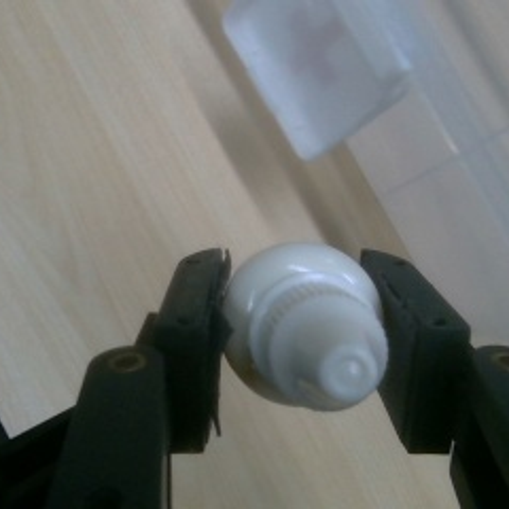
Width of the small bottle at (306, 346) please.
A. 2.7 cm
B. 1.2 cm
A
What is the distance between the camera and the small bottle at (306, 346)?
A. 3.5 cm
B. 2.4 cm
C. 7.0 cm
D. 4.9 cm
C
